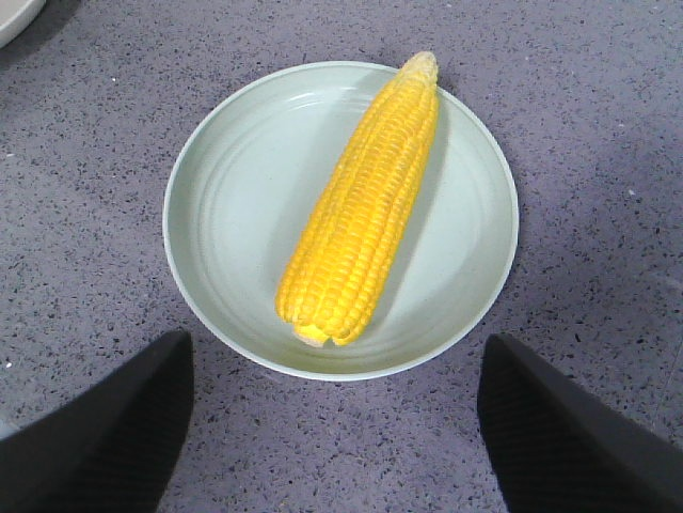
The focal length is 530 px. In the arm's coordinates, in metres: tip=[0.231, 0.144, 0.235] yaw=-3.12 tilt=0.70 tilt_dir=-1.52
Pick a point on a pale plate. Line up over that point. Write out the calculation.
Pale plate: at (252, 170)
Spot straight below the gripper: (341, 399)
Error right in the picture ≈ -0.056 m
Error up in the picture ≈ 0.134 m
Picture right, in the arm's axes = (cos(yaw), sin(yaw)) = (cos(-3.12), sin(-3.12)) = (-1.000, -0.022)
Picture up, in the arm's axes = (-sin(yaw), cos(yaw)) = (0.022, -1.000)
Move = error right × picture right + error up × picture up = -0.056 × (-1.000, -0.022) + 0.134 × (0.022, -1.000) = (0.059, -0.133) m
New position = tip + move = (0.231, 0.144) + (0.059, -0.133) = (0.290, 0.011) m
Length of the move = √(0.059² + (-0.133)²) = 0.145 m
Already lined up (within 0.02 m)? 0.145 ≥ 0.02, so no
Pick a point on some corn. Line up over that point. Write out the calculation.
Corn: at (335, 275)
Spot straight below the gripper: (341, 399)
Error right in the picture ≈ -0.004 m
Error up in the picture ≈ 0.055 m
Picture right, in the arm's axes = (cos(yaw), sin(yaw)) = (cos(-3.12), sin(-3.12)) = (-1.000, -0.022)
Picture up, in the arm's axes = (-sin(yaw), cos(yaw)) = (0.022, -1.000)
Move = error right × picture right + error up × picture up = -0.004 × (-1.000, -0.022) + 0.055 × (0.022, -1.000) = (0.005, -0.055) m
New position = tip + move = (0.231, 0.144) + (0.005, -0.055) = (0.236, 0.089) m
Length of the move = √(0.005² + (-0.055)²) = 0.055 m
Already lined up (within 0.02 m)? 0.055 ≥ 0.02, so no
